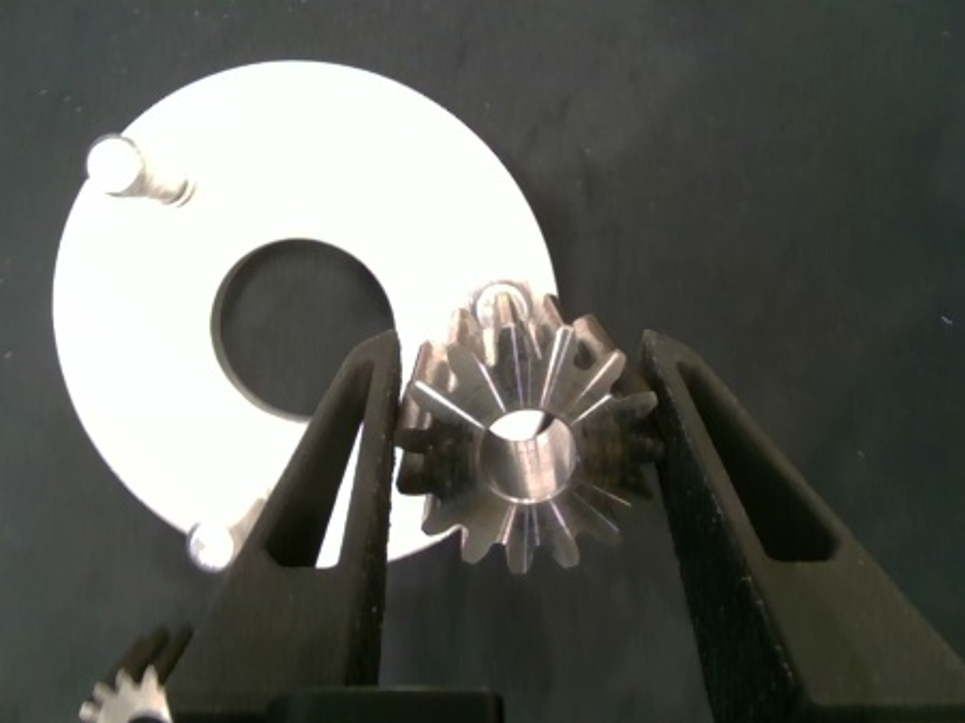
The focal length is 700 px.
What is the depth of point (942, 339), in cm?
19.0
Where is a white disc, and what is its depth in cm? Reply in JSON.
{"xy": [319, 157], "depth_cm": 18.0}
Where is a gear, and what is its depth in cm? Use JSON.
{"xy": [527, 445], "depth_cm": 10.9}
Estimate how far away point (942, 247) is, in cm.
18.5
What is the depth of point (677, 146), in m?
0.182
